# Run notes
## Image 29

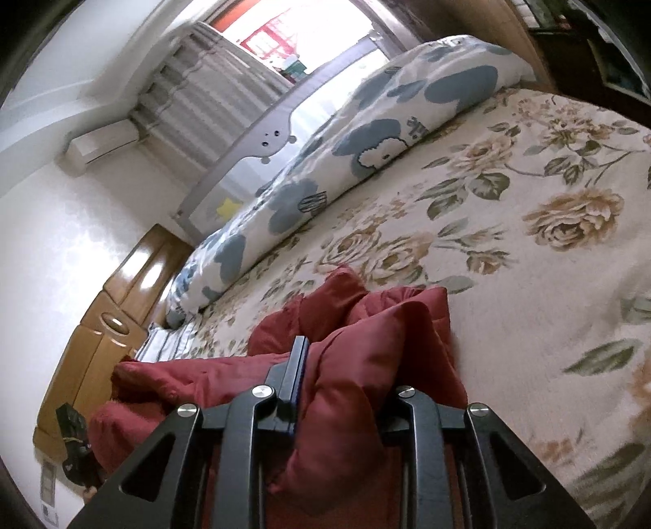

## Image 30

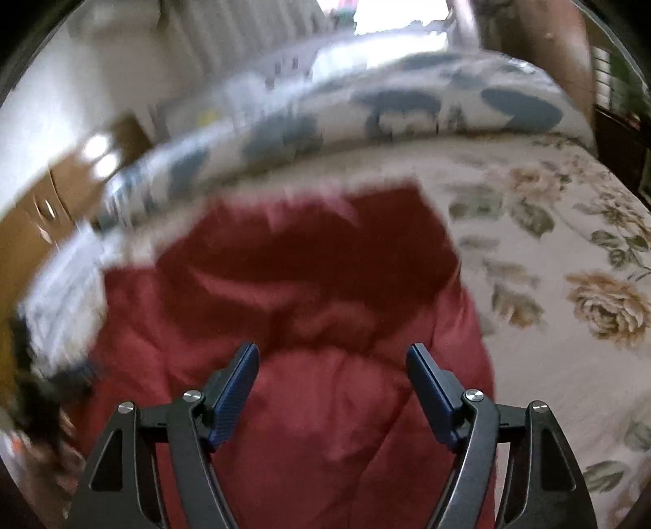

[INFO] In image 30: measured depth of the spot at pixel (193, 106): 1.09 m
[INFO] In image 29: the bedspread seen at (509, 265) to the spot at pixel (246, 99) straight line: 2.15 m
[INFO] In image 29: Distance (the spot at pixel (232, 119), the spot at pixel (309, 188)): 1.58 m
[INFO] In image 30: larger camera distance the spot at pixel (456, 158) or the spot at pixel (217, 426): the spot at pixel (456, 158)
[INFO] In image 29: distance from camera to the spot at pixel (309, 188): 0.76 m
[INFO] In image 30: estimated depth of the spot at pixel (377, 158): 0.50 m
